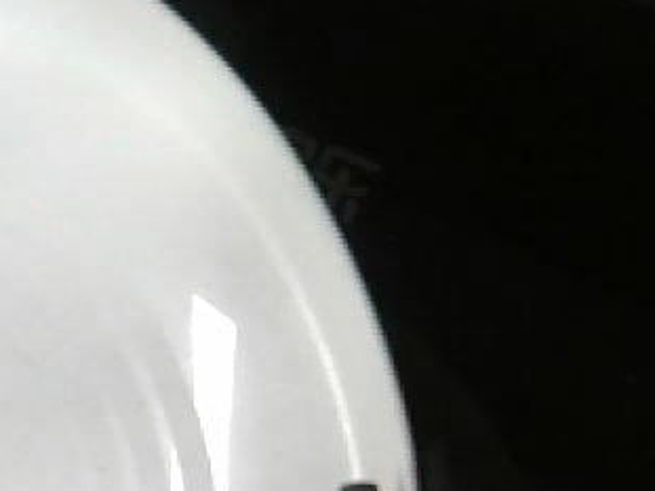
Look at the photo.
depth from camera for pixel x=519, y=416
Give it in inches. 7.9 in
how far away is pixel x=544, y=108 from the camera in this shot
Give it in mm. 216 mm
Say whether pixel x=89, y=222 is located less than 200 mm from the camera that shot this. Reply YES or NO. YES
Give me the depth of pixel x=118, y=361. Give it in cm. 14.5 cm
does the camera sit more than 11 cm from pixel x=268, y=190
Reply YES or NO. YES
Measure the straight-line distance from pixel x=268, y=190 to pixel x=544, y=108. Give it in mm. 95 mm
